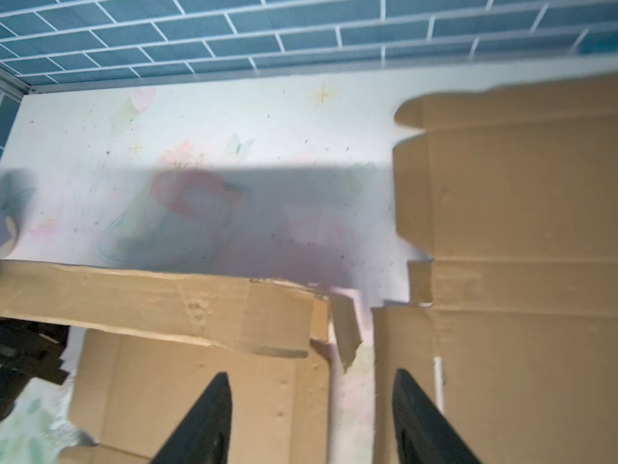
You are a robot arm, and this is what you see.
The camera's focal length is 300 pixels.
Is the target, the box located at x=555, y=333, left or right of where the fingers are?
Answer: right
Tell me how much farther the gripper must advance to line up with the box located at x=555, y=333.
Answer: 163 mm
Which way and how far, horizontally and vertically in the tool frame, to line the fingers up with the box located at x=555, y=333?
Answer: 264 mm to the right, 154 mm down
